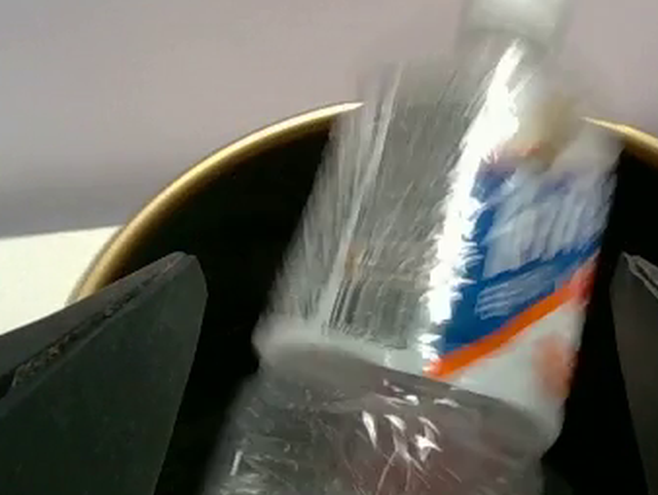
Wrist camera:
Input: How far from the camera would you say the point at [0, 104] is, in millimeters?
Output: 552 mm
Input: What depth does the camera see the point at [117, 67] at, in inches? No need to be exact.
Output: 21 in
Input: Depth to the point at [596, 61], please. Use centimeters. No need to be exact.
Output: 58 cm
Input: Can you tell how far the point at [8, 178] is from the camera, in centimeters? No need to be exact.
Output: 60 cm
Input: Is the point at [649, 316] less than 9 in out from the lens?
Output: Yes
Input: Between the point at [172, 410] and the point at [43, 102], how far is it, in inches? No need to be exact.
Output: 18 in
